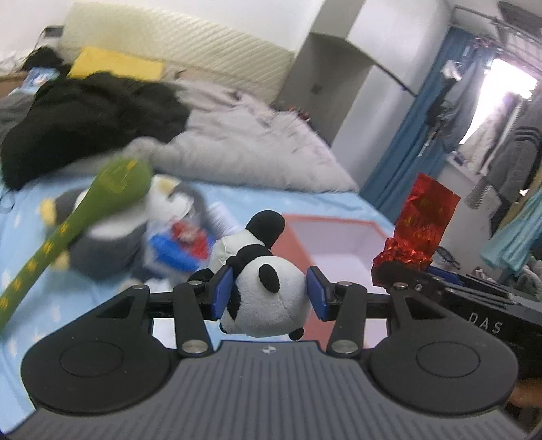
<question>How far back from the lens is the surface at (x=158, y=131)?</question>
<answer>~60.2 cm</answer>
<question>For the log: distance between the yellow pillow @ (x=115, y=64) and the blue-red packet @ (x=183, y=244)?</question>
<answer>~149.6 cm</answer>
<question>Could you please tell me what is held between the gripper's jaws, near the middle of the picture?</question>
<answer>a black and white plush toy</answer>
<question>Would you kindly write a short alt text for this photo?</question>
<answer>A black gripper holds a plush toy in a bedroom with rumpled bedding and hanging clothes.</answer>
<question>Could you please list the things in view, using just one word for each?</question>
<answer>gripper, plush, bedding, pillow, bin, clothes, curtain</answer>
